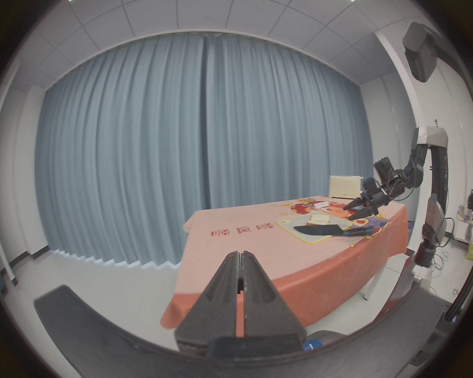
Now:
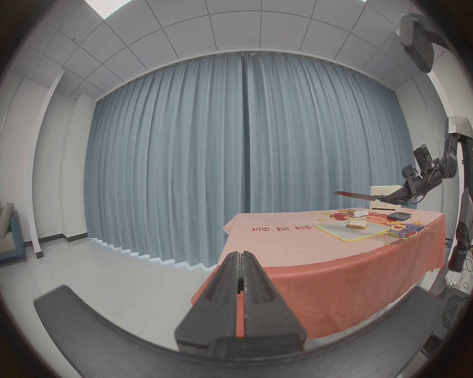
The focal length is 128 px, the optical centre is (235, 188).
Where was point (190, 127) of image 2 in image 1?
[141, 114]
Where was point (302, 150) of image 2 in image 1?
[262, 139]
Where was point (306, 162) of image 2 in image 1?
[265, 150]
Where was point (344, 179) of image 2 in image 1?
[303, 167]
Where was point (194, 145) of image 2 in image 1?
[146, 134]
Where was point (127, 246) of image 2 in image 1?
[90, 253]
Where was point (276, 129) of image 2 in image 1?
[236, 116]
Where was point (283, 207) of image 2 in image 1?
[244, 196]
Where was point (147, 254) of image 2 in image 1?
[111, 259]
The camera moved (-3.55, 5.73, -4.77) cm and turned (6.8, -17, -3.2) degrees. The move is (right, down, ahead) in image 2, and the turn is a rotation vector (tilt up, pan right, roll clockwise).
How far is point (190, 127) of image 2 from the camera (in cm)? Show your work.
Match in image 1: (141, 114)
Lens distortion: too large to triangulate
Estimated depth ≈ 128.5 cm
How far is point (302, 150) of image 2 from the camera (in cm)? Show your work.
Match in image 1: (262, 139)
Lens distortion: too large to triangulate
Estimated depth ≈ 121.0 cm
